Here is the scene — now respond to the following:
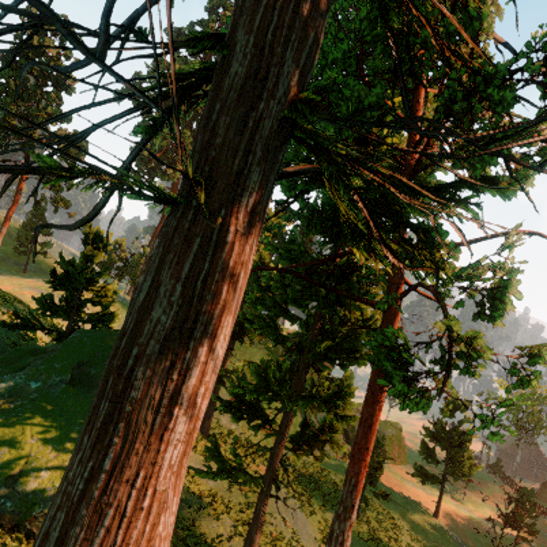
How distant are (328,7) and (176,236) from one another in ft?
13.1

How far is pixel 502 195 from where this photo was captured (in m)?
10.4

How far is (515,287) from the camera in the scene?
9.18 meters

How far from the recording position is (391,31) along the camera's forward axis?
843cm

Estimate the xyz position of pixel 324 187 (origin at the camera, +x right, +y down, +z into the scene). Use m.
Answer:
(1.66, -2.68, 13.89)

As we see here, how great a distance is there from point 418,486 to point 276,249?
41706 mm

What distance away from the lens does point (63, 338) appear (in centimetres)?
2418

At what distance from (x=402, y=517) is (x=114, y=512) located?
120 ft

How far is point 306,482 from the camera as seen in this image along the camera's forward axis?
31384mm

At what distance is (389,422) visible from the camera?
54.3 meters

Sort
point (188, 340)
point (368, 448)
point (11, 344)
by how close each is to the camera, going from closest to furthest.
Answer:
point (188, 340)
point (368, 448)
point (11, 344)

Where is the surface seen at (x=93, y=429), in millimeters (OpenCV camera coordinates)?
(-2175, 1916, 5347)

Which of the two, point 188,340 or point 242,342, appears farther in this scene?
point 242,342

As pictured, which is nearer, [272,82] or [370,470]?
[272,82]

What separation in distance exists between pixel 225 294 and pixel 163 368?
3.90 feet

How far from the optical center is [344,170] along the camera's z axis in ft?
23.9

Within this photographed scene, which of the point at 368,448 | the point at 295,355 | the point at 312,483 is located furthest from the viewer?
the point at 312,483

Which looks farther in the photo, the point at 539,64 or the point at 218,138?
the point at 539,64

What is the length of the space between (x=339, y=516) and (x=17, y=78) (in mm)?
40992

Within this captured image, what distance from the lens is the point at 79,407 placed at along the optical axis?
17.8 metres

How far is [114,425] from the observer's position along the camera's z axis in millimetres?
5222

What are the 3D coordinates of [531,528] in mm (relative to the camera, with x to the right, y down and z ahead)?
(24413, 24150, 37891)

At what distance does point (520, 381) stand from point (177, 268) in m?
7.05
